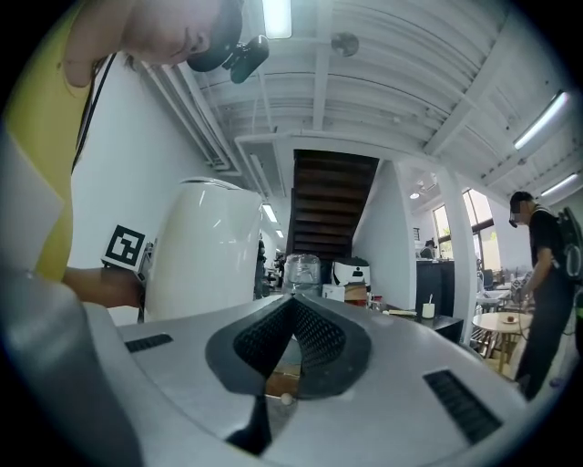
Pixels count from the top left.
How far from the camera would you say the surface at (338,276) is (meters)? Answer: About 1.98 metres.
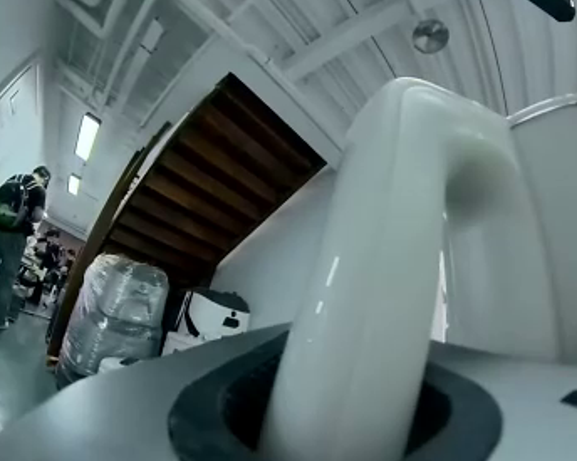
How far from the camera would you say the surface at (114,322) is (meters)? Answer: About 1.62 metres.
